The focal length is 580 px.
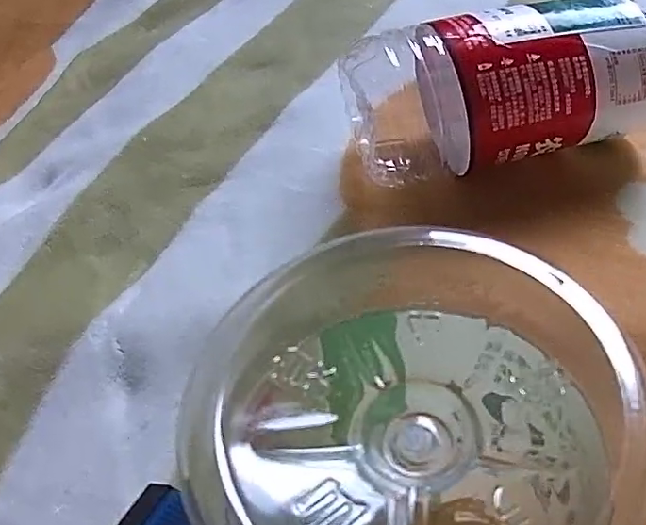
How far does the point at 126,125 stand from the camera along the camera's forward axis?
315 mm

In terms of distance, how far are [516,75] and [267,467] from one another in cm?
15.6

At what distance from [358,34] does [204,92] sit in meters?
0.096

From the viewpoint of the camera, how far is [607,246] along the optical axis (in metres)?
0.195

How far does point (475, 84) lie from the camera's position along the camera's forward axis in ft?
0.629

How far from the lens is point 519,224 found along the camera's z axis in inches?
8.30

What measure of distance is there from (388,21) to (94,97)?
0.191 meters

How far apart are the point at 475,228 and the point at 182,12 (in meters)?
0.310

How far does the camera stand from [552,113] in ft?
0.647

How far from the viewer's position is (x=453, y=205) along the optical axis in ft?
0.731

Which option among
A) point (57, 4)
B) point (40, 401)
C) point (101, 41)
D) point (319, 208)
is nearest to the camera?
point (40, 401)

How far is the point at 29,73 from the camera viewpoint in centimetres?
40.1

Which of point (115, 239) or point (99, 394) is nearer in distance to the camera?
point (99, 394)

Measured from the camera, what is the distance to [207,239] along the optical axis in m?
0.238

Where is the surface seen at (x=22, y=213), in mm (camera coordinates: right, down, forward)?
(-164, -30, 284)

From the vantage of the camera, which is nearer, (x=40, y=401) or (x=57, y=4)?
(x=40, y=401)

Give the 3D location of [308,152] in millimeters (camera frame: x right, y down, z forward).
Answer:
(-7, -50, 263)

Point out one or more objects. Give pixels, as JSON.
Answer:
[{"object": "pale green printed label", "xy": [418, 443]}]
